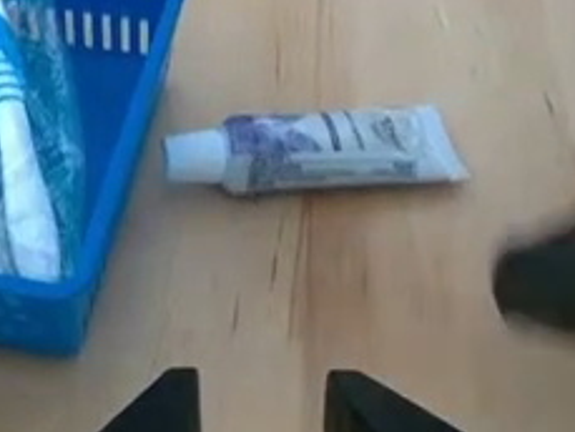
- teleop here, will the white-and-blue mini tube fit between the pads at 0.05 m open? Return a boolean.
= true
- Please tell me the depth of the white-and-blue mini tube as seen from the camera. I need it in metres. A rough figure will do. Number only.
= 0.26
